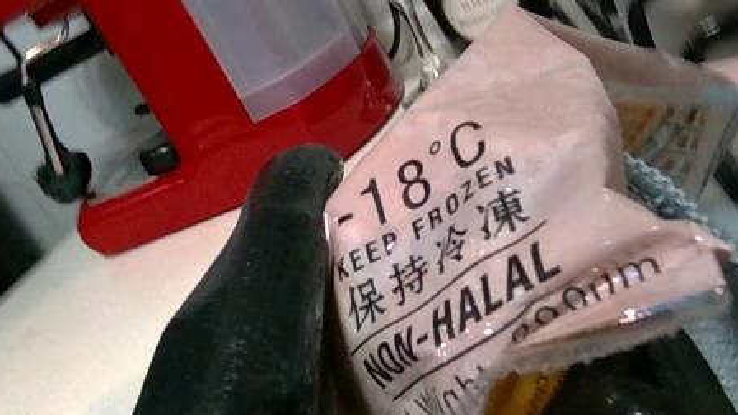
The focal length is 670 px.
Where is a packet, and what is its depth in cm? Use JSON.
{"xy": [496, 264], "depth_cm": 5.8}
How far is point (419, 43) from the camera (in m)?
0.485
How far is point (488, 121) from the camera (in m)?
0.065
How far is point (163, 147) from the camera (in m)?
0.487
